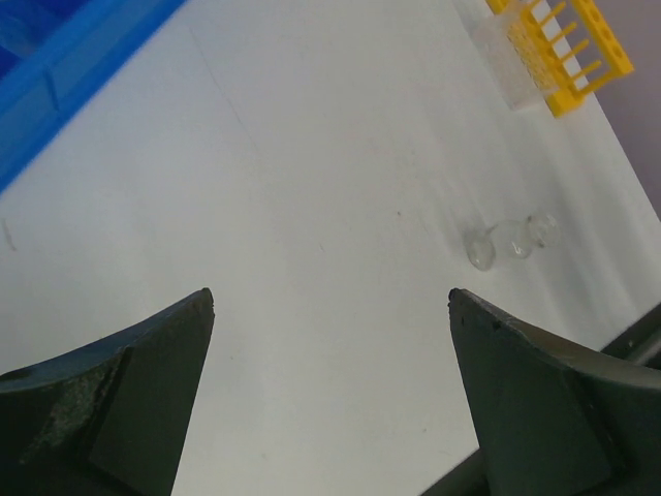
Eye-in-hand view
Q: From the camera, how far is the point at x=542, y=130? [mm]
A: Roughly 602mm
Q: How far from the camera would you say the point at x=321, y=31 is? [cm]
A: Roughly 46.2cm
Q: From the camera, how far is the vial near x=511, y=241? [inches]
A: Roughly 16.5in
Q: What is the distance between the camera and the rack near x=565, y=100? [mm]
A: Roughly 630mm
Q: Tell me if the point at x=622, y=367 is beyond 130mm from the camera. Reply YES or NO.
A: NO
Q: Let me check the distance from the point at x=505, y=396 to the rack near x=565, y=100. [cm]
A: Roughly 67.8cm
